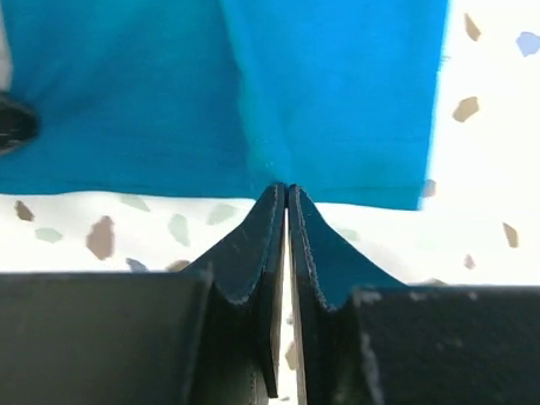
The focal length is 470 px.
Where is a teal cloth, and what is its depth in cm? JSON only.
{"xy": [224, 18], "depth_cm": 19.8}
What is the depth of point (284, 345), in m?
0.092
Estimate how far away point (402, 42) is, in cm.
20.9
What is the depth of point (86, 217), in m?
0.209
